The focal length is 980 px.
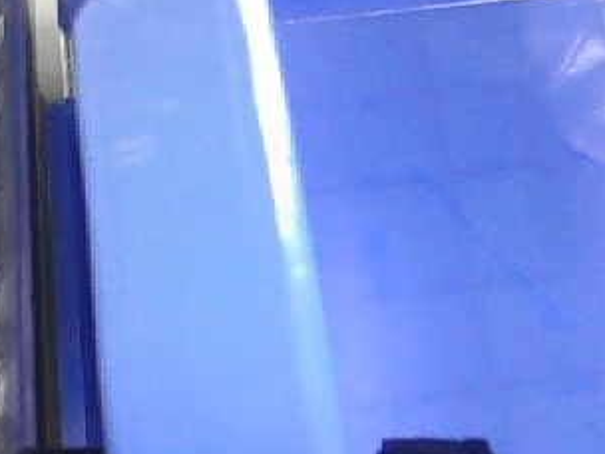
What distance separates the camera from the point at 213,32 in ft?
0.357

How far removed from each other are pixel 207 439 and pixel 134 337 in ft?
0.039

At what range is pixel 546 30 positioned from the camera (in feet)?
1.020

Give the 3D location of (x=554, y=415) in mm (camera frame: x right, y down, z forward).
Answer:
(67, 51, 272)

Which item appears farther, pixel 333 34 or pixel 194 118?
pixel 333 34

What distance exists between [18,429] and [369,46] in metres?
0.177

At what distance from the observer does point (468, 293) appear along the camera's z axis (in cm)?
28.1

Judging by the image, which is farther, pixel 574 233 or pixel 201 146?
pixel 574 233

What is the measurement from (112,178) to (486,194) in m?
0.204

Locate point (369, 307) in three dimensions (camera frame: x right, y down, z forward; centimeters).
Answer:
(1.9, 2.3, 27.7)

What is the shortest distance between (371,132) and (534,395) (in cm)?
8.8

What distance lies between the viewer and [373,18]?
308 mm

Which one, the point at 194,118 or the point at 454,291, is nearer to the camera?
the point at 194,118

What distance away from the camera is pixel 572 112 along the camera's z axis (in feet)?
0.992

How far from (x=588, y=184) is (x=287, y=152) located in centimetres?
21.0

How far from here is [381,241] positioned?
0.931 feet

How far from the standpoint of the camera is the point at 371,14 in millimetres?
308

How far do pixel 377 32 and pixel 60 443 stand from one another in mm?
182

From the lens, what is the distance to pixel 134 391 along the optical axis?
90mm

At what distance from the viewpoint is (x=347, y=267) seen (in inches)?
11.07

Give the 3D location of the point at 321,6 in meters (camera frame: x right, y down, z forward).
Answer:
(0.006, -0.069, 0.307)
